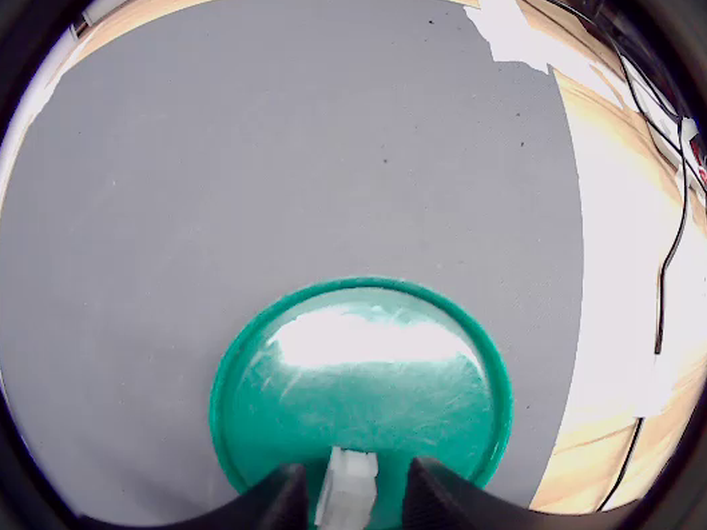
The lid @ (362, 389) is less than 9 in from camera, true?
Yes

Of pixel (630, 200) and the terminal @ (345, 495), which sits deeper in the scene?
Depth comparison of pixel (630, 200) and the terminal @ (345, 495): the farther is pixel (630, 200).

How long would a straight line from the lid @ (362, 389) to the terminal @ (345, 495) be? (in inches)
The distance separating the lid @ (362, 389) and the terminal @ (345, 495) is roughly 1.3 in.

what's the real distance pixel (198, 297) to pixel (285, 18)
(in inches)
The real-world distance between pixel (198, 297) and pixel (285, 18) is approximately 4.7 in.

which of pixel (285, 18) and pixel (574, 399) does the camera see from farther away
Between pixel (285, 18) and pixel (574, 399), the one lying at greater depth is pixel (285, 18).

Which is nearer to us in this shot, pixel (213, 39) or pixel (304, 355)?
Of pixel (213, 39) and pixel (304, 355), the lower depth value goes to pixel (304, 355).

